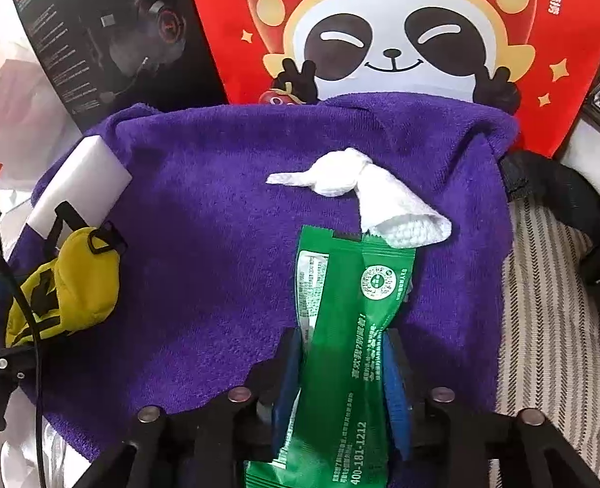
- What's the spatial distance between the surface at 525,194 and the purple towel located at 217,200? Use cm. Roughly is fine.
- About 19 centimeters apart.
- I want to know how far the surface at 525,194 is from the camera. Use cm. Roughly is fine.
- I'd estimate 14 centimeters.
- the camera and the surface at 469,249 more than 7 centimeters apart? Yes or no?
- Yes.
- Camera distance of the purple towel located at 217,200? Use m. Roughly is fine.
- It's roughly 0.18 meters from the lens.
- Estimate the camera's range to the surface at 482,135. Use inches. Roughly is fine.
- 5 inches or so.
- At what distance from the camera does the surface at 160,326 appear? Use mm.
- The surface at 160,326 sits about 146 millimeters away.
